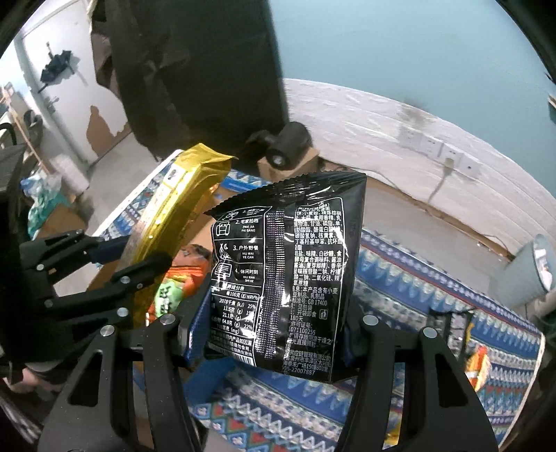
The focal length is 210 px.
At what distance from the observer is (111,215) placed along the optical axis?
19.51 inches

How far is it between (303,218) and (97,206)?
1.723m

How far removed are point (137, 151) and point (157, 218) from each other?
6.081 feet

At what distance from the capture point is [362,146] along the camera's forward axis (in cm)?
77.5

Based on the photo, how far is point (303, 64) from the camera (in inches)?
25.30

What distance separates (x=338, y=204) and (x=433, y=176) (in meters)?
0.831

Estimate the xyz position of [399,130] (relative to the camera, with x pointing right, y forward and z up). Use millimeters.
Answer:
(467, 608, 339)

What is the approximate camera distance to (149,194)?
52.2cm

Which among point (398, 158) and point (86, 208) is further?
point (86, 208)

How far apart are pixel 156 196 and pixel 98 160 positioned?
2.446 meters

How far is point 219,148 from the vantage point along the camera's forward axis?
72.5cm

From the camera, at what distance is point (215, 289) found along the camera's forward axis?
3.82 inches

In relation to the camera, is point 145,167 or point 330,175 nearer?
point 330,175

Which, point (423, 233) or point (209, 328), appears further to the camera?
point (423, 233)

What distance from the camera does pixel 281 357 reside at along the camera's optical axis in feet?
0.254

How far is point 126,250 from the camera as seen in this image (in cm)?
15.0

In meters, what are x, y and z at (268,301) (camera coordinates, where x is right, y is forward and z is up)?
(0.000, 0.085, -0.032)

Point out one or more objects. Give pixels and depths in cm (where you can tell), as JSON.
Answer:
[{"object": "pale bin", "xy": [529, 275]}, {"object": "black snack bag", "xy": [288, 277], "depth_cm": 8.4}, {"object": "gold pack", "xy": [174, 216], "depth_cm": 15.6}, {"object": "blue patterned cloth", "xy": [416, 312], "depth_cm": 25.5}]
